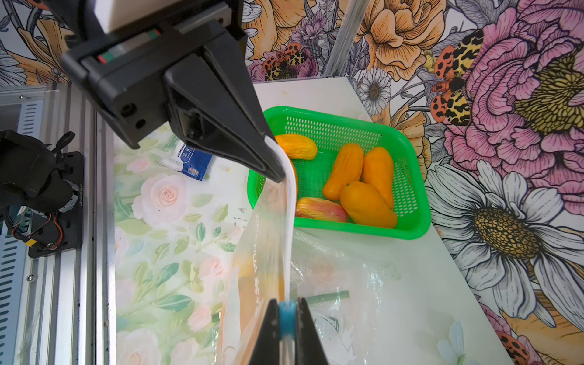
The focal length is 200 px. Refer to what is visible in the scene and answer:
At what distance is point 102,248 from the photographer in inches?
14.78

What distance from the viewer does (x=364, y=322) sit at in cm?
40.6

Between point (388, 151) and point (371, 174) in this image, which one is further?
point (388, 151)

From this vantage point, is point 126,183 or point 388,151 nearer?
point 126,183

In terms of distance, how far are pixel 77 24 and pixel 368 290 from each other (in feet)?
1.693

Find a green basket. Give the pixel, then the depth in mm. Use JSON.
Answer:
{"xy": [420, 192], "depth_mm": 437}

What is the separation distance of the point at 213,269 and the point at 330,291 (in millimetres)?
236

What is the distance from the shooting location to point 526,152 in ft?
1.132

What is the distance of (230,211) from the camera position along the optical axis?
1.451 ft

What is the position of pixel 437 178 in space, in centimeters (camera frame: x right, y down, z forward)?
(36.6, -2.9, 49.5)

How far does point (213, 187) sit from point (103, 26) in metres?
0.371

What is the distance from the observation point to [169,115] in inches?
5.20

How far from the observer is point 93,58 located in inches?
3.64

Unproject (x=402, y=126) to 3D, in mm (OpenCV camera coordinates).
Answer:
(311, -161, 549)

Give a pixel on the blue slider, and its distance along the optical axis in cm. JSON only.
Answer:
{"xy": [286, 314], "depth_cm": 8.6}

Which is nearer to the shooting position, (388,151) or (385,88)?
(388,151)

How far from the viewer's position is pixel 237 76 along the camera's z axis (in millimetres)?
118

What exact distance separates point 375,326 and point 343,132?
399 mm

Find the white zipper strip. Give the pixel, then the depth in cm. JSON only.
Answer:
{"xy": [291, 221], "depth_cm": 11.9}

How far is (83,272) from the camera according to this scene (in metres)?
0.355
